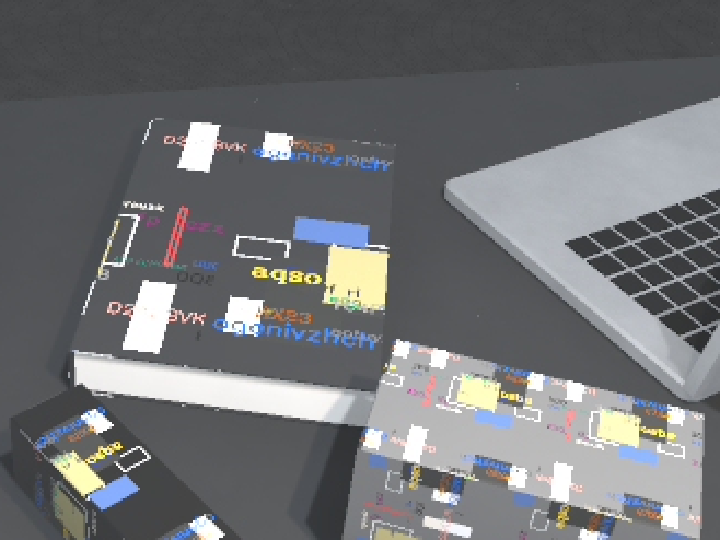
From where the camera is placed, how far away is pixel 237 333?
650 mm

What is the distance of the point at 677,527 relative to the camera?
1.692 feet

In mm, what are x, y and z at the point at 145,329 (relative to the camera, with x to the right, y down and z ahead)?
(-109, 30, 644)

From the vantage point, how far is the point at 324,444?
635mm

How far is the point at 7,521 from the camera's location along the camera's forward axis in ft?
1.874

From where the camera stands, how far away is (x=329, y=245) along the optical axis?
718mm

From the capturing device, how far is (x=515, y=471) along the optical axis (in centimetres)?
52.9

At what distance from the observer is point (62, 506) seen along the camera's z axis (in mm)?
556

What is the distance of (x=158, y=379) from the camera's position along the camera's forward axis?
2.086ft

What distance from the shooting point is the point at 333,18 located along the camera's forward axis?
2.805m
